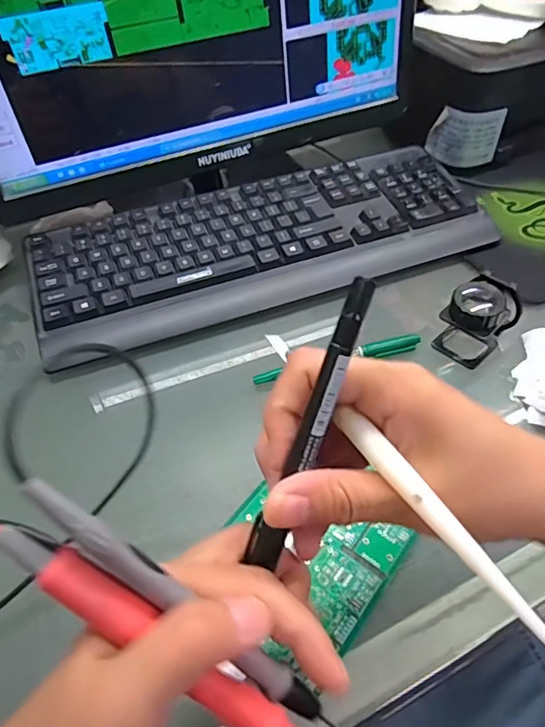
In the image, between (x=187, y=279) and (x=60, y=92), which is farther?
(x=60, y=92)

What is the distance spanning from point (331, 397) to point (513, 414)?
0.833 ft

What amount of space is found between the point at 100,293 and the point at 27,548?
1.014ft

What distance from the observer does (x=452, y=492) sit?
0.182 m

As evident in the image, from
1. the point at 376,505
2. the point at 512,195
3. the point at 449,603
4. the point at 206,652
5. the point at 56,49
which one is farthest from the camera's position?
the point at 512,195

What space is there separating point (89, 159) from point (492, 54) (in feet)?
1.390

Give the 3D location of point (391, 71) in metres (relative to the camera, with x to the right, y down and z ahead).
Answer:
(0.125, -0.308, 0.529)

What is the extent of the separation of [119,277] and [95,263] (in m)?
0.029

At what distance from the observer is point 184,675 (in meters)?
0.143

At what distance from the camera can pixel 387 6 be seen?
487mm

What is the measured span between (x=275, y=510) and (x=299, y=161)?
0.570 m

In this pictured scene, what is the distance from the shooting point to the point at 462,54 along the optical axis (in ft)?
1.709

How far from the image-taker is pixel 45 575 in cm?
15.4

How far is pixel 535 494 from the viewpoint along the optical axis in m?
0.188

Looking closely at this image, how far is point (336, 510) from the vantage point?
0.180 meters

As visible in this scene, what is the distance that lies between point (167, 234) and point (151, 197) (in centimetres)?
13.4

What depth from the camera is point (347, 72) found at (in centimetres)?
50.8

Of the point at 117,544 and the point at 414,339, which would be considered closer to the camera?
the point at 117,544

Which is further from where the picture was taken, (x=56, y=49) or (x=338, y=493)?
(x=56, y=49)

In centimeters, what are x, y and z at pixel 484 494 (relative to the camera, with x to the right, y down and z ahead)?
(7.8, 4.8, 18.4)

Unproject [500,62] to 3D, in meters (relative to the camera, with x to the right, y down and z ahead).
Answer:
(0.237, -0.312, 0.520)

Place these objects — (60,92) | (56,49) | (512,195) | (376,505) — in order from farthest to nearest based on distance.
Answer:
(60,92)
(512,195)
(56,49)
(376,505)

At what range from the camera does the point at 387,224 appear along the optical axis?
487mm
